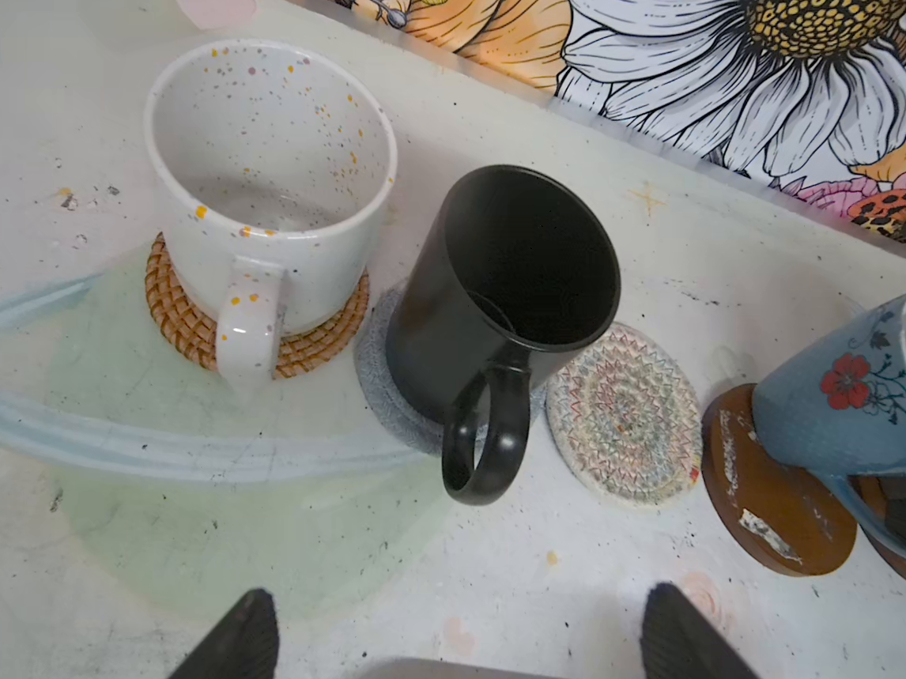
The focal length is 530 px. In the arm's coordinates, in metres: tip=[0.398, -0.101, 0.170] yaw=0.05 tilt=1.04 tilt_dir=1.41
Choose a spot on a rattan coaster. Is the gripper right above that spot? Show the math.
Rattan coaster: pixel (306, 348)
Spot straight below the gripper: (333, 644)
Error right in the image: about -0.028 m
Error up in the image: about 0.120 m
Image right, in the arm's axes = (cos(yaw), sin(yaw)) = (cos(0.05), sin(0.05)) = (0.999, 0.050)
Image up, in the arm's axes = (-sin(yaw), cos(yaw)) = (-0.050, 0.999)
Move = error right * image right + error up * image up = -0.028 * (0.999, 0.050) + 0.120 * (-0.050, 0.999) = (-0.034, 0.118) m
New position = tip + move = (0.398, -0.101) + (-0.034, 0.118) = (0.364, 0.017) m
Length of the move = sqrt((-0.034)^2 + 0.118^2) = 0.123 m
Lined up (within 0.02 m)? 0.123 >= 0.02, so no
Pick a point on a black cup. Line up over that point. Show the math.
Black cup: pixel (475, 322)
Spot straight below the gripper: (333, 644)
Error right in the image: about 0.027 m
Error up in the image: about 0.094 m
Image right, in the arm's axes = (cos(yaw), sin(yaw)) = (cos(0.05), sin(0.05)) = (0.999, 0.050)
Image up, in the arm's axes = (-sin(yaw), cos(yaw)) = (-0.050, 0.999)
Move = error right * image right + error up * image up = 0.027 * (0.999, 0.050) + 0.094 * (-0.050, 0.999) = (0.022, 0.095) m
New position = tip + move = (0.398, -0.101) + (0.022, 0.095) = (0.420, -0.006) m
Length of the move = sqrt(0.022^2 + 0.095^2) = 0.098 m
Lined up before moving (within 0.02 m)? 0.098 >= 0.02, so no
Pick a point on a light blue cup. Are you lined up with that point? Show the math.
Light blue cup: pixel (902, 398)
Spot straight below the gripper: (333, 644)
Error right in the image: about 0.232 m
Error up in the image: about 0.089 m
Image right, in the arm's axes = (cos(yaw), sin(yaw)) = (cos(0.05), sin(0.05)) = (0.999, 0.050)
Image up, in the arm's axes = (-sin(yaw), cos(yaw)) = (-0.050, 0.999)
Move = error right * image right + error up * image up = 0.232 * (0.999, 0.050) + 0.089 * (-0.050, 0.999) = (0.227, 0.101) m
New position = tip + move = (0.398, -0.101) + (0.227, 0.101) = (0.625, 0.000) m
Length of the move = sqrt(0.227^2 + 0.101^2) = 0.248 m
Lined up (within 0.02 m)? 0.248 >= 0.02, so no
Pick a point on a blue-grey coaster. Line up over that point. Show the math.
Blue-grey coaster: pixel (417, 431)
Spot straight below the gripper: (333, 644)
Error right in the image: about 0.030 m
Error up in the image: about 0.087 m
Image right, in the arm's axes = (cos(yaw), sin(yaw)) = (cos(0.05), sin(0.05)) = (0.999, 0.050)
Image up, in the arm's axes = (-sin(yaw), cos(yaw)) = (-0.050, 0.999)
Move = error right * image right + error up * image up = 0.030 * (0.999, 0.050) + 0.087 * (-0.050, 0.999) = (0.026, 0.088) m
New position = tip + move = (0.398, -0.101) + (0.026, 0.088) = (0.424, -0.013) m
Length of the move = sqrt(0.026^2 + 0.088^2) = 0.092 m
Lined up before moving (within 0.02 m)? 0.092 >= 0.02, so no
